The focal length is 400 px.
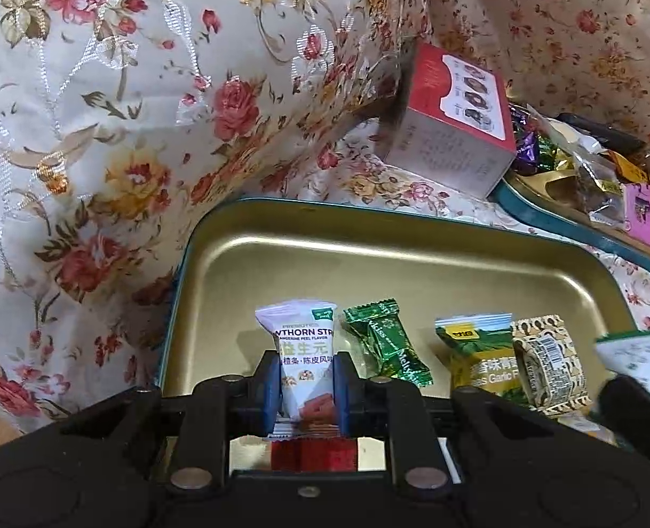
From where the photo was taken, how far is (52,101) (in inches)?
3.54

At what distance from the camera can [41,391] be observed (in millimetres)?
106

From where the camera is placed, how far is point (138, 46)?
0.106m

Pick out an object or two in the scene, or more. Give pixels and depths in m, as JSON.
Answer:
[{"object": "barcode", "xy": [547, 363], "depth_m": 0.211}, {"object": "green foil-wrapped candy", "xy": [387, 342], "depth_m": 0.206}, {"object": "floral-print quilted sofa cover", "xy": [93, 107], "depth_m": 0.099}, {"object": "red-and-white cardboard box", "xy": [456, 128], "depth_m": 0.285}, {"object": "yellow-and-green garlic-pea packet", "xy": [483, 353], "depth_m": 0.204}]

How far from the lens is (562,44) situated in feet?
1.111

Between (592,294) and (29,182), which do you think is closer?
(29,182)

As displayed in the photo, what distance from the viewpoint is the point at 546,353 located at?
216mm

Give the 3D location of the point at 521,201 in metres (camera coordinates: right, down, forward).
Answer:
(0.167, -0.053, 0.307)

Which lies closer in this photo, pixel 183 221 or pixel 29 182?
pixel 29 182

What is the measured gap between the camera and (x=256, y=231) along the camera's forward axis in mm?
243

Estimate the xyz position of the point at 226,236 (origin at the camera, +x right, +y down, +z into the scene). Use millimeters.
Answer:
(-60, -17, 236)

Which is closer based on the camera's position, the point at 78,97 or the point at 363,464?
the point at 78,97

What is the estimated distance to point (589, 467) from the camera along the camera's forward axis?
54 mm

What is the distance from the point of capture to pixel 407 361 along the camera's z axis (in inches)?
7.92

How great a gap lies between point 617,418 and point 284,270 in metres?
0.192

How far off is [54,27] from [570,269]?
1.154 feet

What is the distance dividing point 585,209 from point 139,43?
1.144ft

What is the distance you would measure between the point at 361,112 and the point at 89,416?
0.321m
